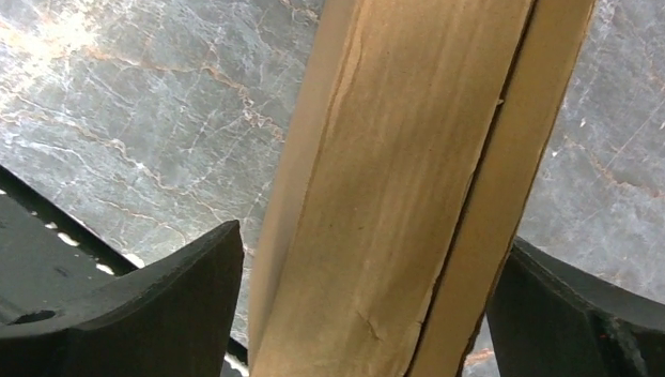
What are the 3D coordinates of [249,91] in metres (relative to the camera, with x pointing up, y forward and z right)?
(0.045, 0.215, -0.038)

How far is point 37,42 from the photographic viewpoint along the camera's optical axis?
0.196m

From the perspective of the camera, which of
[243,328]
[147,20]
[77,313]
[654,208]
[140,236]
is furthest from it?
[654,208]

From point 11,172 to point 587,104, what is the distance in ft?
0.942

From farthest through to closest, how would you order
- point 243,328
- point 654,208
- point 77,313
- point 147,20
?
point 654,208 → point 243,328 → point 147,20 → point 77,313

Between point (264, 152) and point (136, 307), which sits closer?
point (136, 307)

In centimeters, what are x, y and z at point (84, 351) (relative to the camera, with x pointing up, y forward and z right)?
(-2.3, 6.8, -3.5)

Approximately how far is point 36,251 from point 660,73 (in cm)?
33.9

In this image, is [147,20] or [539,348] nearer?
[539,348]

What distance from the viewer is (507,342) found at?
11.5cm

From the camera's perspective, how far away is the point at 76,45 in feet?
0.651

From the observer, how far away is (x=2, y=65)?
0.196 m

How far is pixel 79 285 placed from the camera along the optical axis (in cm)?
22.3

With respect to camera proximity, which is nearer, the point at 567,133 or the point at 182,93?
the point at 182,93

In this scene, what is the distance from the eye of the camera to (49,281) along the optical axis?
0.722 ft

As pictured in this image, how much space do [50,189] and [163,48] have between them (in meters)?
0.079

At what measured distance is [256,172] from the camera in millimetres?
225

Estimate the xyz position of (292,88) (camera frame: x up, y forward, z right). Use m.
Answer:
(0.047, 0.218, -0.018)

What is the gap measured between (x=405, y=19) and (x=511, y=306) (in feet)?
0.254

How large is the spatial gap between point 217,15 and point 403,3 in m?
0.116

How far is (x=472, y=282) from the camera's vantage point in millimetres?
131

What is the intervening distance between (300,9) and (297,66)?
0.026 m

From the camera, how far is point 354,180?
12.7 cm
